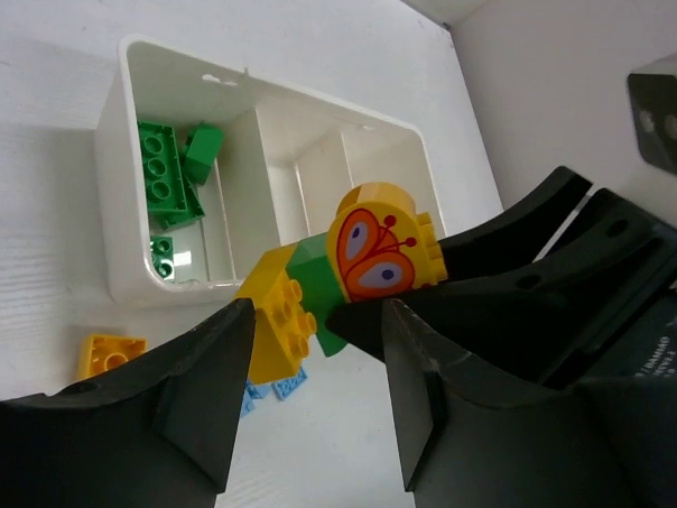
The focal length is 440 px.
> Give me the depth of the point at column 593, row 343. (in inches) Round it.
6 inches.
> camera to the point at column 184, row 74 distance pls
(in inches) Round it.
Somewhere near 10 inches.
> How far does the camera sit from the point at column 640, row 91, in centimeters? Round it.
I'd estimate 17 centimeters.
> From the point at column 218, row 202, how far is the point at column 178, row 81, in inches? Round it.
Just about 4 inches.
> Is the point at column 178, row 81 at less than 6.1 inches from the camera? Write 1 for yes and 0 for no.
0
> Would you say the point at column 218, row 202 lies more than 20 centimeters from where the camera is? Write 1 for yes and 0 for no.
1
